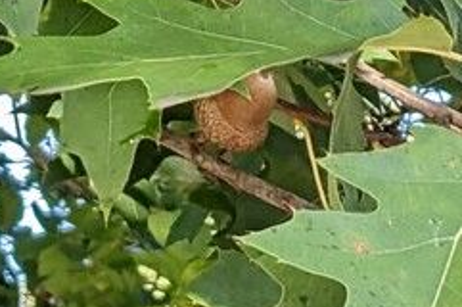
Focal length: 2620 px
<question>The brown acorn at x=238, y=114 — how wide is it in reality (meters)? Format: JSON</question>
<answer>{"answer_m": 0.020}</answer>
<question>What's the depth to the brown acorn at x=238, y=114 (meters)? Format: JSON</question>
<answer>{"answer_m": 0.786}</answer>
